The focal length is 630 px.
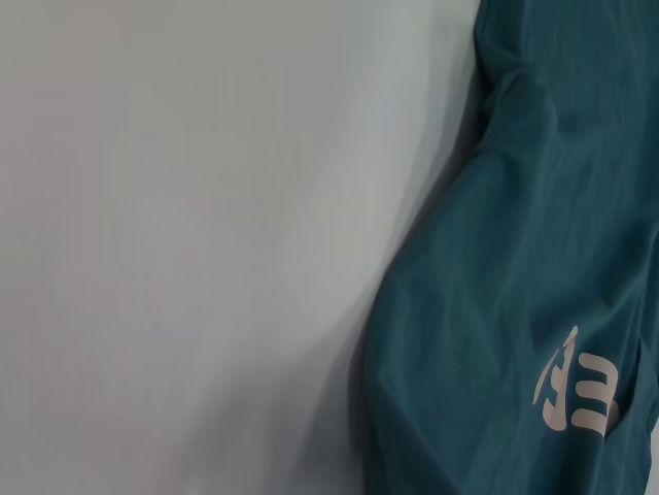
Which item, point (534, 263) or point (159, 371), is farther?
point (534, 263)

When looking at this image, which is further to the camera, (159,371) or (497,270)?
(497,270)

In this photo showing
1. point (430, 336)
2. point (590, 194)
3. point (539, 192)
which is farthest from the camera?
point (590, 194)

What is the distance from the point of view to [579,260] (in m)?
0.395

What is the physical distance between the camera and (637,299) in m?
0.434

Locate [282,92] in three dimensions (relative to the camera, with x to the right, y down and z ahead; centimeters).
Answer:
(-1.2, -4.9, 19.2)

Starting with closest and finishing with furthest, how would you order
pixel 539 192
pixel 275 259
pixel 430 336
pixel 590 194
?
1. pixel 275 259
2. pixel 430 336
3. pixel 539 192
4. pixel 590 194

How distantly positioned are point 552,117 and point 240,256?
223 mm

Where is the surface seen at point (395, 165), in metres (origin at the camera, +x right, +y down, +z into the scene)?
(0.028, -0.033, 0.238)

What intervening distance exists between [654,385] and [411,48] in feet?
1.374

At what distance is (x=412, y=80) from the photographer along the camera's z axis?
242 mm

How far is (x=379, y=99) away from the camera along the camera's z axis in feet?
0.742

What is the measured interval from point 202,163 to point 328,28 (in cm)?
7.0

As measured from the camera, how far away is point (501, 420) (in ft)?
0.960

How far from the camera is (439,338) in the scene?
25.8cm

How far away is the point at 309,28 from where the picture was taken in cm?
19.8

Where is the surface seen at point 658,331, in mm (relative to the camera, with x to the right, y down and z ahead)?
(273, 65, 516)

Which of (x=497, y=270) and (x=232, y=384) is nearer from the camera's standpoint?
(x=232, y=384)

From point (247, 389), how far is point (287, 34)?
0.108 metres

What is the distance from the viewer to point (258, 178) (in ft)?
0.612

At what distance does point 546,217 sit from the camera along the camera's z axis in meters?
0.345

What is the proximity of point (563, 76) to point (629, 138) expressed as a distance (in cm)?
14.8

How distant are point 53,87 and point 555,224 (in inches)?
11.43
